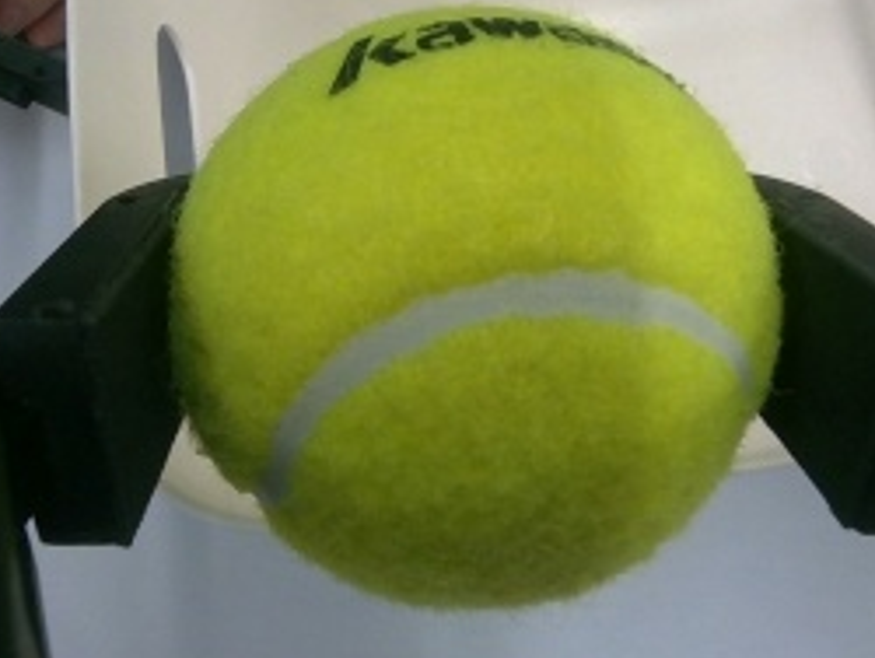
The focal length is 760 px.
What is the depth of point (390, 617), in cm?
25.0
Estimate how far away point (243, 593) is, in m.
0.259
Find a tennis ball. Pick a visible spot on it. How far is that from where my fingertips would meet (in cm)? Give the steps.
Where the fingertips would meet: pixel (465, 285), depth: about 11.2 cm
Tennis ball: pixel (474, 313), depth: about 6.6 cm
Ahead = object depth - fingertip depth = 6.6 - 11.2 = -4.6 cm
Right of the fingertips: about -0.3 cm
Down from the fingertips: about 0.0 cm
Total distance = sqrt(ahead^2 + right^2 + down^2) = sqrt((-4.6)^2 + (-0.3)^2 + 0.0^2) = 4.6 cm
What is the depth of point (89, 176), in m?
0.145
